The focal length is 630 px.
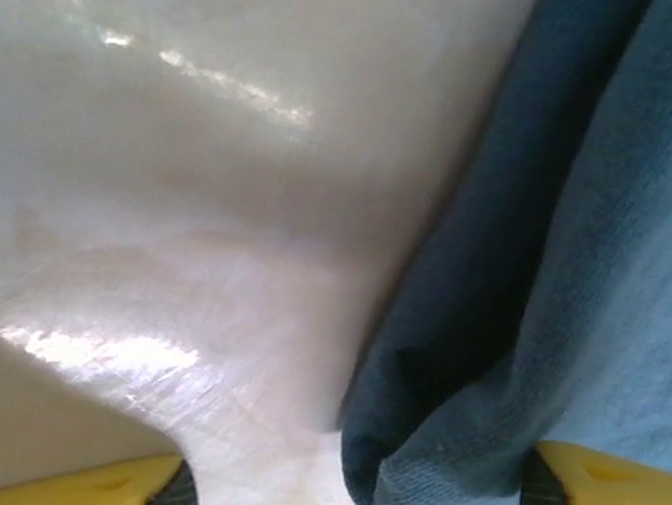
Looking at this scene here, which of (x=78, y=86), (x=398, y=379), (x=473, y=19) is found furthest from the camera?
(x=398, y=379)

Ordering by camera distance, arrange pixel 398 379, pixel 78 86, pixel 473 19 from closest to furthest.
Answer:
pixel 78 86, pixel 473 19, pixel 398 379

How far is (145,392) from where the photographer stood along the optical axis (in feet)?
0.245

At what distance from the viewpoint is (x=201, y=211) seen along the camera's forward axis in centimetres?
6.7

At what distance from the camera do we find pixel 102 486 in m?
0.075

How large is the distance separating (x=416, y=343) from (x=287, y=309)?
2.4 centimetres

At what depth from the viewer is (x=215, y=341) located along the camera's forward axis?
7.7cm

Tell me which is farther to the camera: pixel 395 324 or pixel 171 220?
pixel 395 324

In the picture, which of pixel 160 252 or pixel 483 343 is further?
pixel 483 343

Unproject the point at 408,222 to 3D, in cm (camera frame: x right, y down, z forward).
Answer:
(1.0, -0.4, 8.7)

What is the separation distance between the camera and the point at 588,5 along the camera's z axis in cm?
8.1

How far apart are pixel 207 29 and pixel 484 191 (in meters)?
0.046

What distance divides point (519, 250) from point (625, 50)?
0.032 m

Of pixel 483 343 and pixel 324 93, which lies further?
pixel 483 343

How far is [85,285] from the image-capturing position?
0.063 metres

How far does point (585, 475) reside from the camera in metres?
0.078

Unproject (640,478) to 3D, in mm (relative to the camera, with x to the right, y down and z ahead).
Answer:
(38, 28, 77)

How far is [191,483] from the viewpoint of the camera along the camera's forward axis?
89 mm

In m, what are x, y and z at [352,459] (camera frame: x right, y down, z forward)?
(0.003, 0.033, 0.099)

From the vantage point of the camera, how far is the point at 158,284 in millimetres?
68

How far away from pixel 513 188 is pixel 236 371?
0.151 feet

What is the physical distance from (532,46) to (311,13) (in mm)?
35

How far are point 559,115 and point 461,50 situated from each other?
1.9 centimetres
